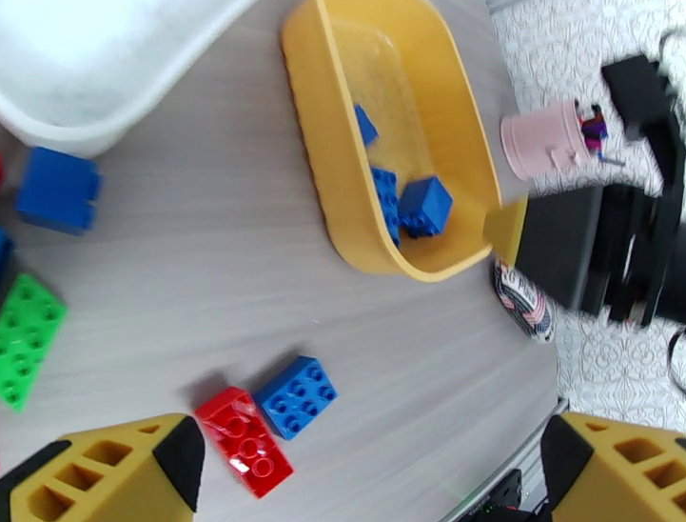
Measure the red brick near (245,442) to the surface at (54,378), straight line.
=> A straight line from the red brick near (245,442) to the surface at (54,378) would be 4.5 inches long.
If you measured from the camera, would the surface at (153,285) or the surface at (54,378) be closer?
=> In the comparison between the surface at (153,285) and the surface at (54,378), the closer to the camera is the surface at (54,378).
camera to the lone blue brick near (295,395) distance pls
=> The depth of the lone blue brick near (295,395) is 9.0 inches.
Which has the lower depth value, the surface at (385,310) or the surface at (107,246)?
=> Of the two, the surface at (385,310) and the surface at (107,246), the one nearest the camera is the surface at (107,246).
